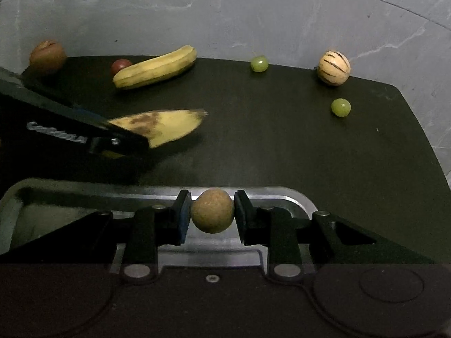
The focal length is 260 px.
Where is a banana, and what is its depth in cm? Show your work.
Location: (159, 68)
Edge pixels: (151, 58), (160, 81)
Apparent size = sqrt((160 - 151)^2 + (81 - 58)^2) = 25 px
Real size ≈ 3.3 cm
Depth = focal length * real size / apparent size = 260 * 3.3 / 25 = 34.3 cm
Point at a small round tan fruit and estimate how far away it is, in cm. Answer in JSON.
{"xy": [212, 210], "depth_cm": 13.1}
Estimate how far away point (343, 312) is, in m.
0.038
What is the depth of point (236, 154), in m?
0.267
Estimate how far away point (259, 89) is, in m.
0.343
